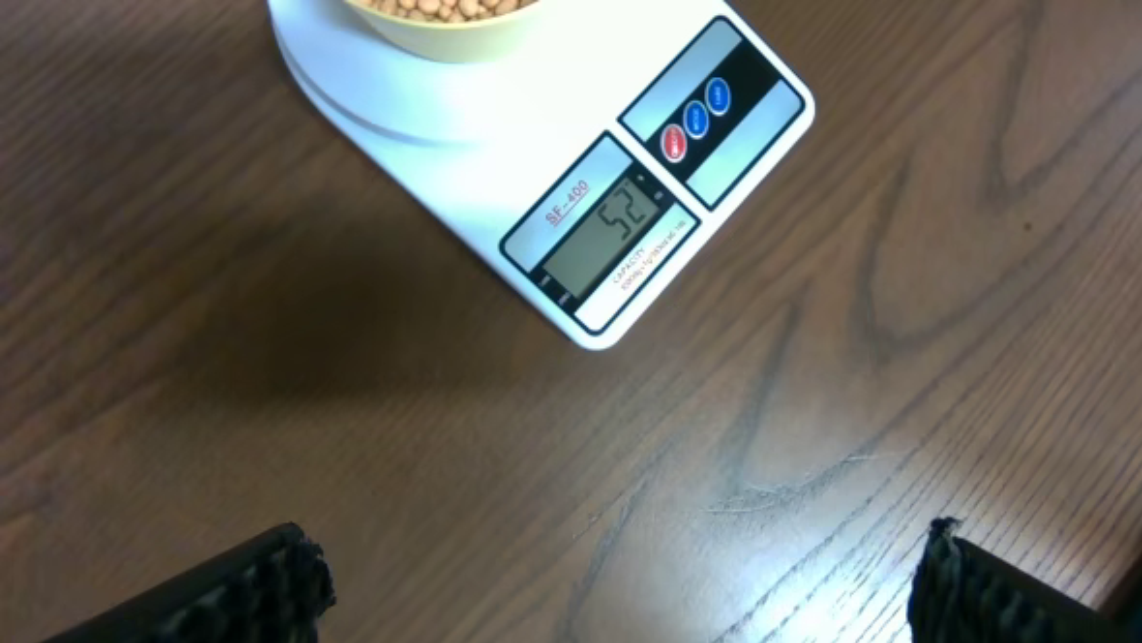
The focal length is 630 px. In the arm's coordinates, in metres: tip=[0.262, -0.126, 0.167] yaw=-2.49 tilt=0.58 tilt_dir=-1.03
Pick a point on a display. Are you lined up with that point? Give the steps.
Display: pixel (616, 217)
Spot straight below the gripper: (592, 478)
Error right in the picture ≈ 0.008 m
Error up in the picture ≈ 0.108 m
Picture right, in the arm's axes = (cos(yaw), sin(yaw)) = (cos(-2.49), sin(-2.49)) = (-0.795, -0.606)
Picture up, in the arm's axes = (-sin(yaw), cos(yaw)) = (0.606, -0.795)
Move = error right * picture right + error up * picture up = 0.008 * (-0.795, -0.606) + 0.108 * (0.606, -0.795) = (0.059, -0.091) m
Goal = tip + move = (0.262, -0.126) + (0.059, -0.091) = (0.321, -0.217) m
Length of the move = sqrt(0.059^2 + (-0.091)^2) = 0.108 m
Lined up (within 0.02 m)? 0.108 >= 0.02, so no
